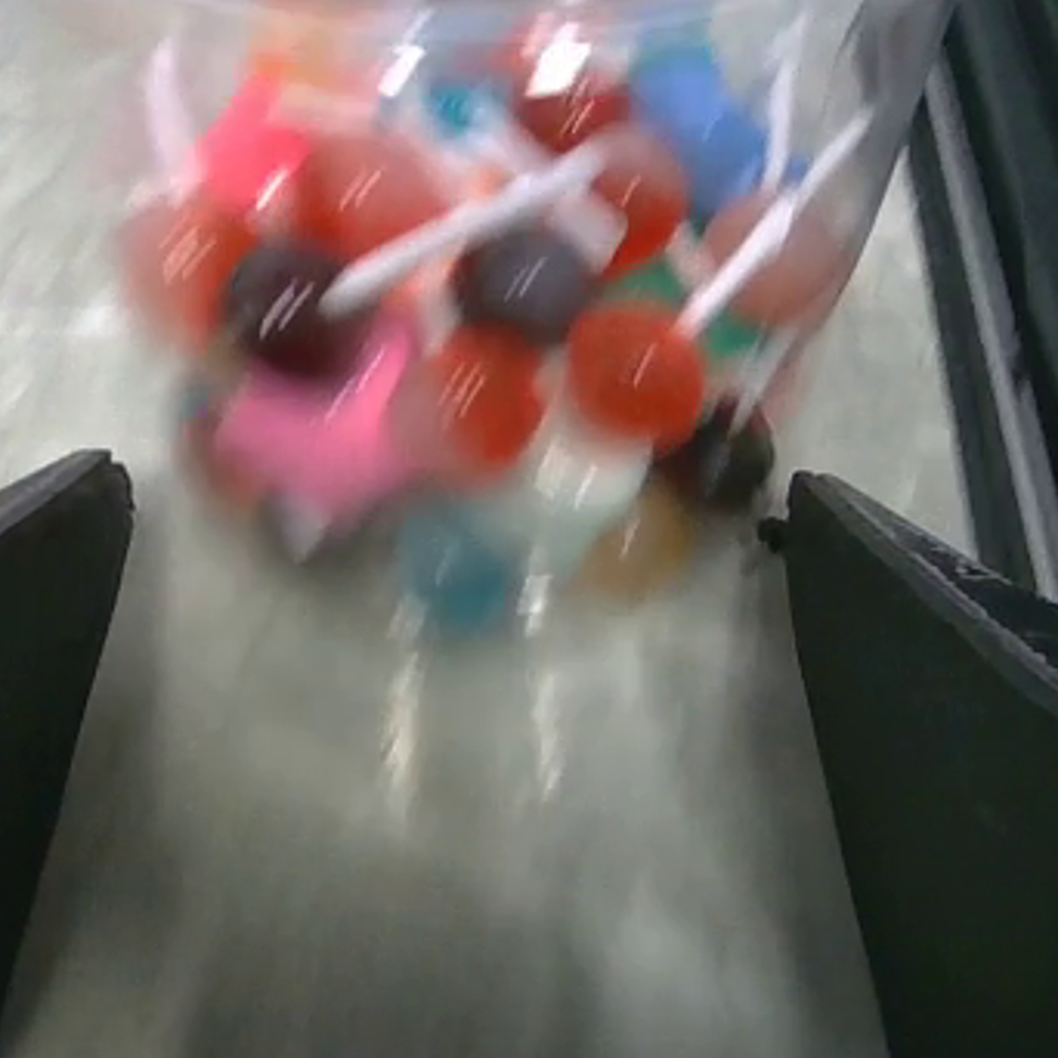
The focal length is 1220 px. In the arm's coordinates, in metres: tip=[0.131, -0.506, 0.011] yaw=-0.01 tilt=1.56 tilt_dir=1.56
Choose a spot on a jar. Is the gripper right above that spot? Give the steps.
Jar: at (499, 320)
Where the gripper would land: (451, 495)
Offset right in the picture ≈ 0.006 m
Offset up in the picture ≈ -0.003 m
Picture right, in the arm's axes = (cos(yaw), sin(yaw)) = (cos(-0.01), sin(-0.01)) = (1.000, -0.010)
Picture up, in the arm's axes = (-sin(yaw), cos(yaw)) = (0.010, 1.000)
Move = offset right · picture right + offset up · picture up = 0.006 · (1.000, -0.010) + (-0.003) · (0.010, 1.000) = (0.006, -0.003) m
Target = tip + move = (0.131, -0.506) + (0.006, -0.003) = (0.137, -0.509) m
Length of the move = √(0.006² + (-0.003)²) = 0.007 m
Lined up (within 0.02 m)? 0.007 < 0.02, so yes
